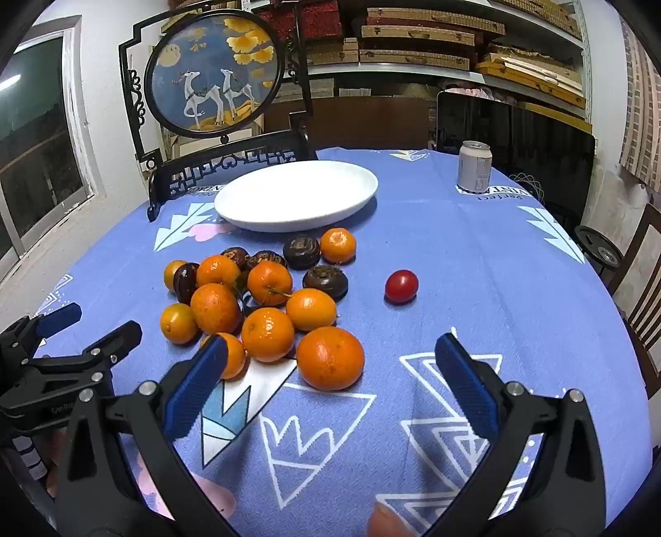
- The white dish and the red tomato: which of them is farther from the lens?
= white dish
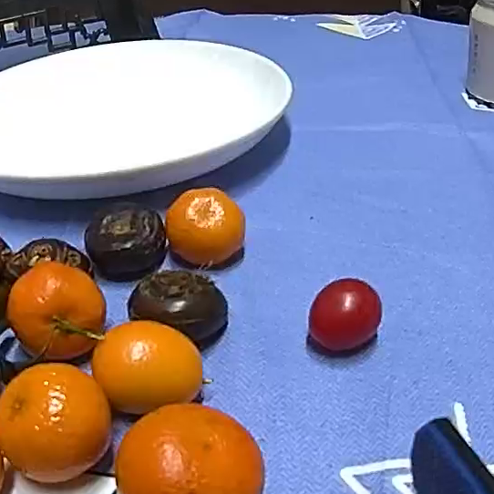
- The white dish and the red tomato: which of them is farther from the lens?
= white dish
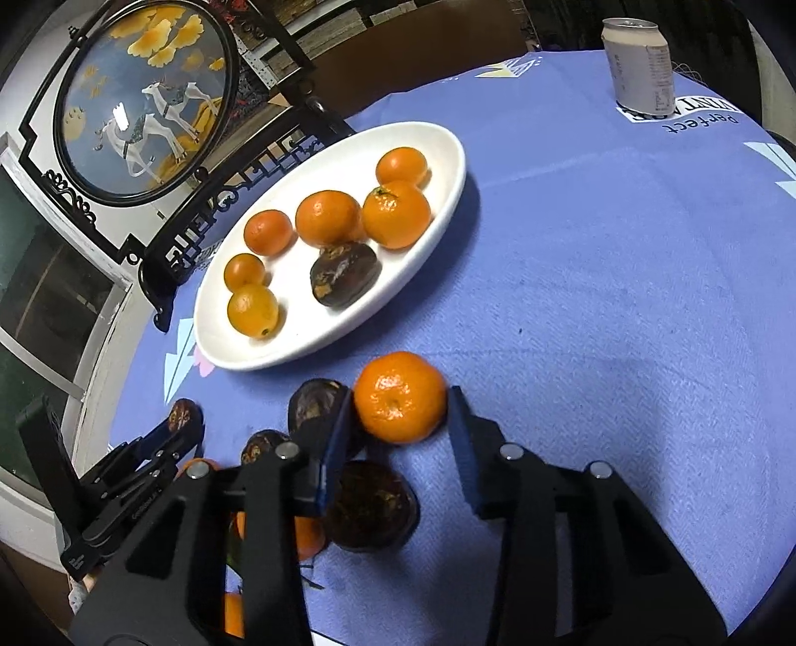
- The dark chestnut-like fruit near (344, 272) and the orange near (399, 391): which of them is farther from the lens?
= dark chestnut-like fruit
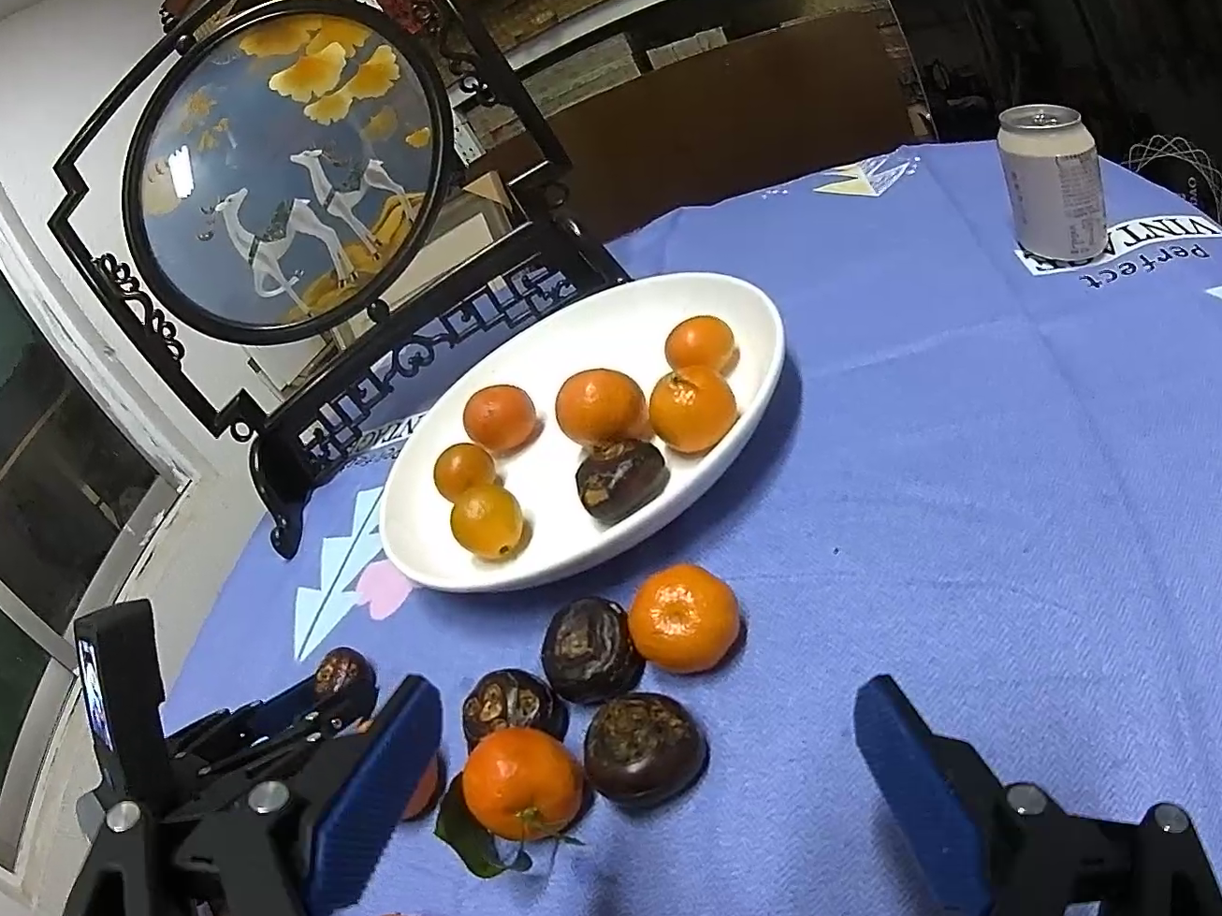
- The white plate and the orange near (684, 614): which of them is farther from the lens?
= white plate
